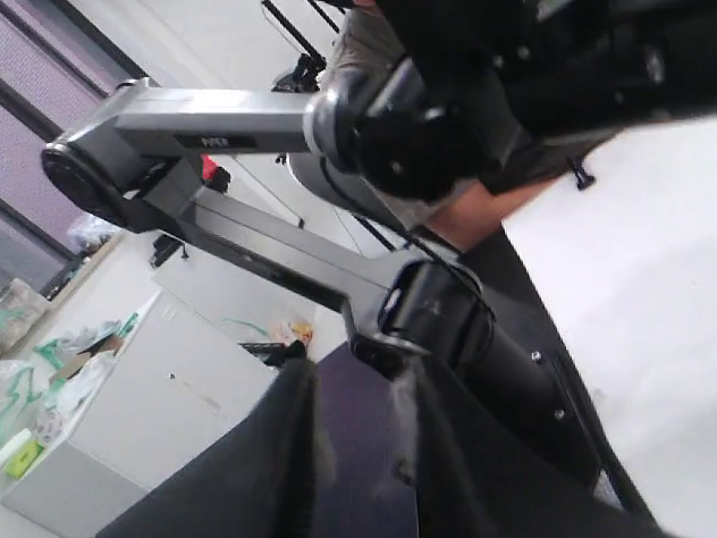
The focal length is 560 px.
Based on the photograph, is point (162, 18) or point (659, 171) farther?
point (162, 18)

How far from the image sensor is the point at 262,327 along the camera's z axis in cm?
352.6

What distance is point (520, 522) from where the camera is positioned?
64 mm

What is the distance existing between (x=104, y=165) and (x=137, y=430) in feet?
7.036

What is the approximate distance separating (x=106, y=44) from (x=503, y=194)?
10.654 feet

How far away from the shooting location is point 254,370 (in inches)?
126.20

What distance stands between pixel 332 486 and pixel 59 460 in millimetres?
1866

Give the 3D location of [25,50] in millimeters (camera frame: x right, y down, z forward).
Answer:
(-1837, -1206, 3056)

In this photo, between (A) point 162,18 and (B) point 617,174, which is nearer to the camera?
(B) point 617,174

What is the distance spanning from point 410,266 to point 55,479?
2.145m

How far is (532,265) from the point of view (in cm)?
61.1

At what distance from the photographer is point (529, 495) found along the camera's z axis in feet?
0.230

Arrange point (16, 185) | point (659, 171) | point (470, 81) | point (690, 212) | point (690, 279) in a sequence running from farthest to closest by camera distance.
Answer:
point (16, 185), point (659, 171), point (690, 212), point (690, 279), point (470, 81)

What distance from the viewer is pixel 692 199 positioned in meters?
0.500

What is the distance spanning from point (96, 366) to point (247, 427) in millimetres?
2760

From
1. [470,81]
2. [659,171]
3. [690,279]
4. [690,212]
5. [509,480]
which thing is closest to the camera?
[509,480]

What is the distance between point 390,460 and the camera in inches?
22.63

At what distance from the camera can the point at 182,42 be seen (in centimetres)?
335.5

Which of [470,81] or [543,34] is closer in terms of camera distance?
[543,34]

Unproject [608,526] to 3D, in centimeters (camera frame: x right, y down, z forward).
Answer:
(2.7, 2.8, 6.3)

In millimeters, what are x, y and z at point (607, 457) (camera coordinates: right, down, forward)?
(171, 130, 392)

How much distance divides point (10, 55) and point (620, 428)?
3574 millimetres

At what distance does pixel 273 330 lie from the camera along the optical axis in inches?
139.99
